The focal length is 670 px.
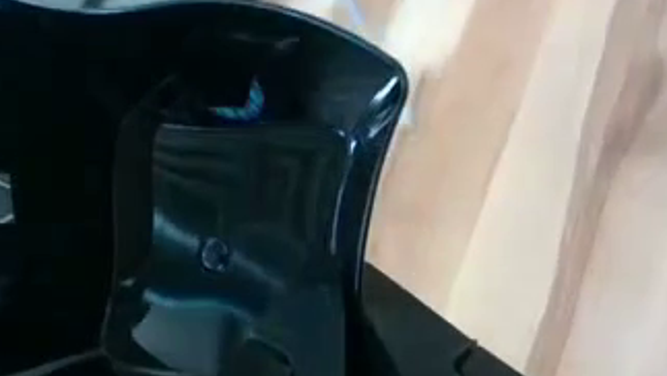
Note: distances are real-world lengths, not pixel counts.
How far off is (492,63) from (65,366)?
0.953 ft

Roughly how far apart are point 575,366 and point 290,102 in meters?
0.24

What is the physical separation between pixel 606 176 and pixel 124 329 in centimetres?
26.0

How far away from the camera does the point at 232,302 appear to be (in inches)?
5.21

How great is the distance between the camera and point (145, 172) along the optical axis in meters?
0.14

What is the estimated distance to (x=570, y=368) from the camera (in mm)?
307

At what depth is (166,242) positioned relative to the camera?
0.14 m

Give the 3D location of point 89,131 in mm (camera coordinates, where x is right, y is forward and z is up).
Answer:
(-51, 137, 12)

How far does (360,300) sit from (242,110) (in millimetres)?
52

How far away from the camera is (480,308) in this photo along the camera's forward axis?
32.8 centimetres

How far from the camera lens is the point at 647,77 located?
340mm

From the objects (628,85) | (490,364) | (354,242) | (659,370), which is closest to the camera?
(490,364)

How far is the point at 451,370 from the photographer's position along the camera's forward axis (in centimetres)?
7.0

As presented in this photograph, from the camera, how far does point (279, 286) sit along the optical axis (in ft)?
0.42

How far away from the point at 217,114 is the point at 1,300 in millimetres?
63

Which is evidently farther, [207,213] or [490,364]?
[207,213]

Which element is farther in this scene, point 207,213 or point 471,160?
point 471,160

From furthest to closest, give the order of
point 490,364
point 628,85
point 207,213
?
point 628,85, point 207,213, point 490,364

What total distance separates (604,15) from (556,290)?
0.487 ft

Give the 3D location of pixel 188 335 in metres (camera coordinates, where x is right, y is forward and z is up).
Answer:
(-0.030, 0.137, -0.030)

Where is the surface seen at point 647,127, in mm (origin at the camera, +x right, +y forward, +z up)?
(151, 332, 30)

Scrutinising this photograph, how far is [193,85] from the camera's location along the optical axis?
0.422 feet

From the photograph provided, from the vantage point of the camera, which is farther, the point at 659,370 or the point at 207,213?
the point at 659,370
